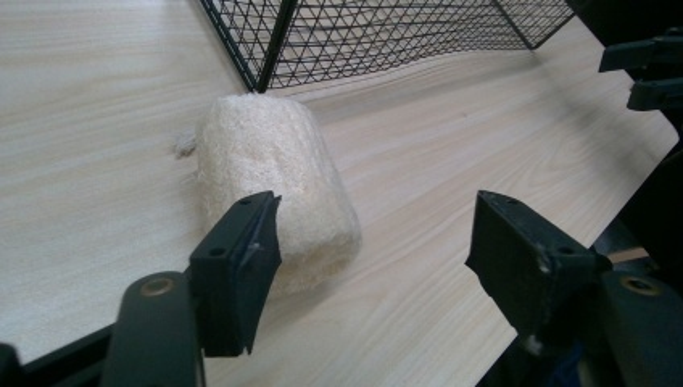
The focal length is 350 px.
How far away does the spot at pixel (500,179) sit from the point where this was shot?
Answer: 28.5 centimetres
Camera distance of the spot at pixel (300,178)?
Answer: 13.6 centimetres
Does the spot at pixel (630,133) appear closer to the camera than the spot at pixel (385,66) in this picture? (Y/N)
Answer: N
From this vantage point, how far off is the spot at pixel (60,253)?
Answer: 14.4 centimetres
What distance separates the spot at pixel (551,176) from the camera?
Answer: 31.9 centimetres
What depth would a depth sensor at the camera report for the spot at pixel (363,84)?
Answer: 26.6 centimetres
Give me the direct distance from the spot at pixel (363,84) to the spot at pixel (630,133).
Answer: 38.2 centimetres
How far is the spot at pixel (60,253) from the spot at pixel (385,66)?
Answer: 24.5 centimetres
